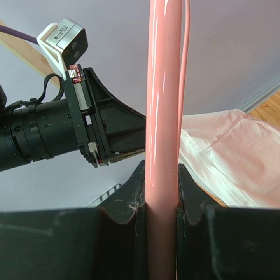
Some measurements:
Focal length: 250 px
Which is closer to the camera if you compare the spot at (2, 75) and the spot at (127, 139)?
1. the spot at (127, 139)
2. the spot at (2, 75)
1

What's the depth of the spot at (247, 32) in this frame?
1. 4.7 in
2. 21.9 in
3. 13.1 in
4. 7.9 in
2

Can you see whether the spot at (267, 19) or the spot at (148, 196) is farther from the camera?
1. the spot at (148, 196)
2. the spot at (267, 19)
2

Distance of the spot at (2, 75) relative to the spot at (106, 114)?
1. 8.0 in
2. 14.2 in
2

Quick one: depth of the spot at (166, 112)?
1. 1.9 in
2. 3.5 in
2

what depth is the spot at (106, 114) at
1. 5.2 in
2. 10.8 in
2

